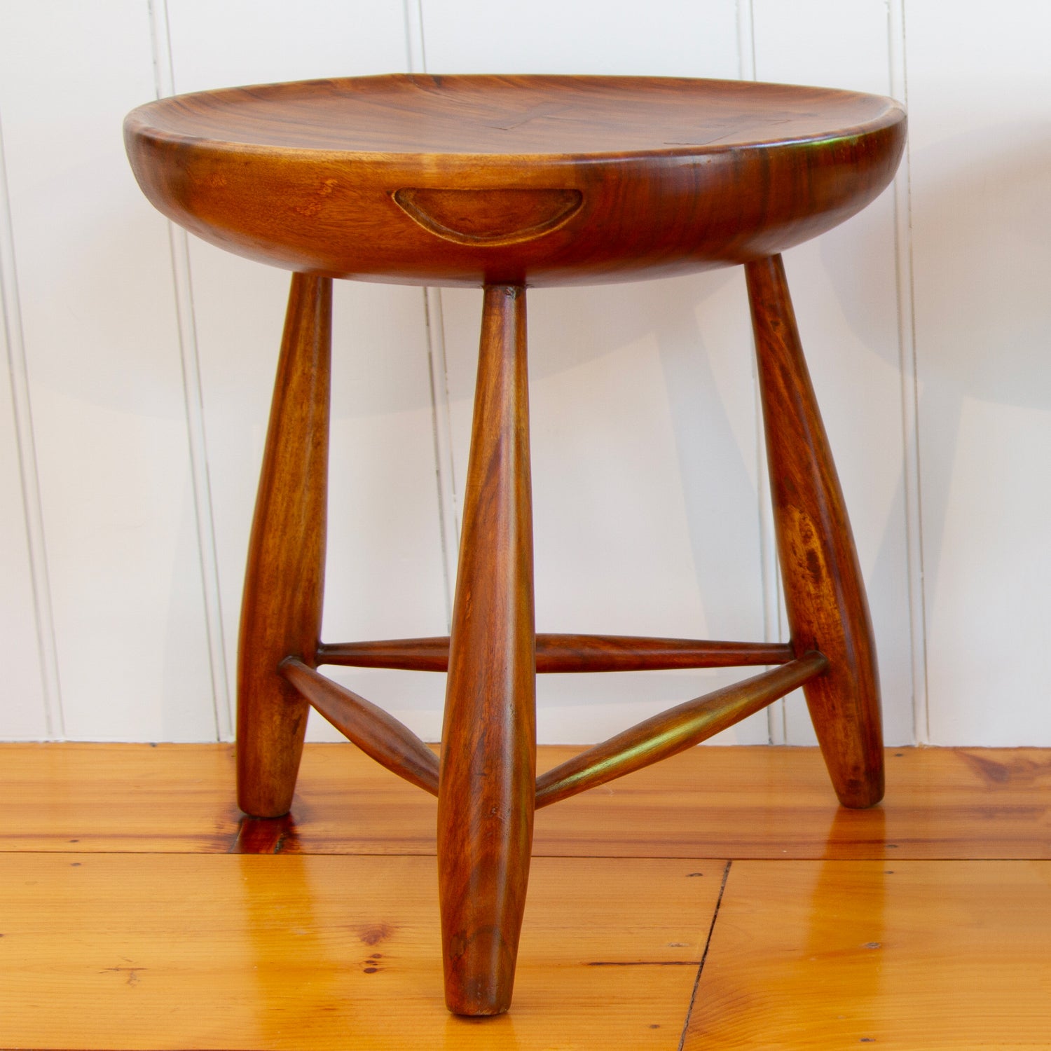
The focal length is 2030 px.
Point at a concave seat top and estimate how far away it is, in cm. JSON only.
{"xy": [514, 174], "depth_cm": 103.6}
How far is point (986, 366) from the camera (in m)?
1.48
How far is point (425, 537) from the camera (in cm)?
154.8
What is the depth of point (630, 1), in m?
1.44
